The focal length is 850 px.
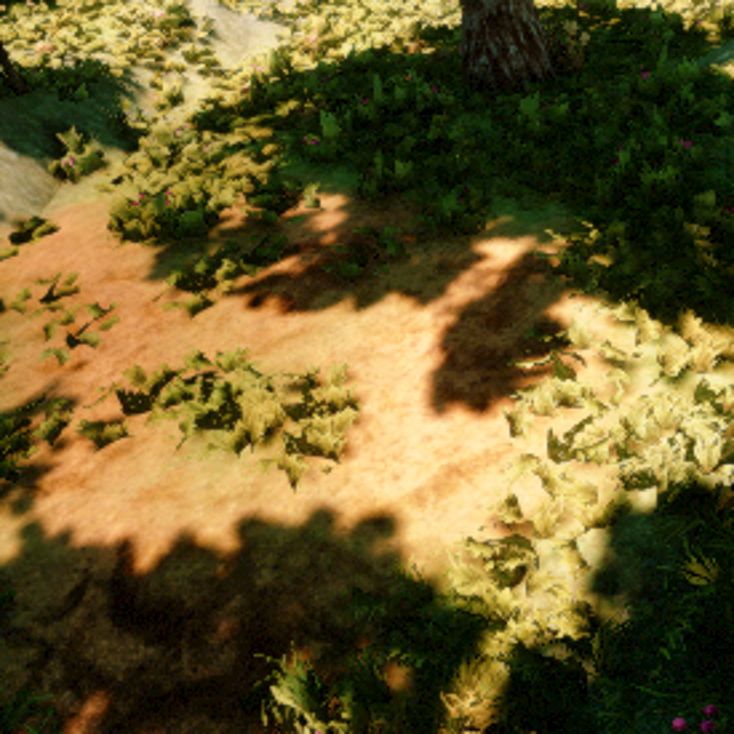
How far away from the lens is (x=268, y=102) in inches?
446

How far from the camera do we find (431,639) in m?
4.42

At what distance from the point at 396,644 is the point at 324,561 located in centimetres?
68

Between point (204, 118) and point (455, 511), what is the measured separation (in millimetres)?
7914

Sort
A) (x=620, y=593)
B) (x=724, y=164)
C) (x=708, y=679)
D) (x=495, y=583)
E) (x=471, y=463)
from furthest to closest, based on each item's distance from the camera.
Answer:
(x=724, y=164) > (x=471, y=463) > (x=495, y=583) > (x=620, y=593) > (x=708, y=679)

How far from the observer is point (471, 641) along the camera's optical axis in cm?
441

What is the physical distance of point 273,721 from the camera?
14.0 feet

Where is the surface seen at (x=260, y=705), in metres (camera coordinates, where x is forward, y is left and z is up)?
(4.35, 0.54, -1.63)

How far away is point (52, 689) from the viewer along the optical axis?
4697 millimetres

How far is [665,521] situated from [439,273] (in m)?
3.04

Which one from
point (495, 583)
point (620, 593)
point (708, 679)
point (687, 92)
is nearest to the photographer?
point (708, 679)

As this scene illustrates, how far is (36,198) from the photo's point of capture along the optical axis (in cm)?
988

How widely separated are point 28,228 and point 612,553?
24.6ft

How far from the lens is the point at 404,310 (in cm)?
660

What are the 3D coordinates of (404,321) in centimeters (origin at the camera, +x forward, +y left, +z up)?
(650, -26, 37)

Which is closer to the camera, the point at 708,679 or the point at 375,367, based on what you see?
the point at 708,679

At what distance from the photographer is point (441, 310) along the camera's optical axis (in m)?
6.46

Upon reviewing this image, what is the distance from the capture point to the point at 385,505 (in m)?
5.18

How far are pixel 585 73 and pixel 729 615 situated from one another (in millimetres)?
7903

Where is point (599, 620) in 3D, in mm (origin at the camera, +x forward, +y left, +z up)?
(4141, -1036, -1126)

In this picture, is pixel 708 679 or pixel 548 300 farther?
pixel 548 300

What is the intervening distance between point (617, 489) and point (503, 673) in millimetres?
1139

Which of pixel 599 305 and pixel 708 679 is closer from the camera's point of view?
pixel 708 679
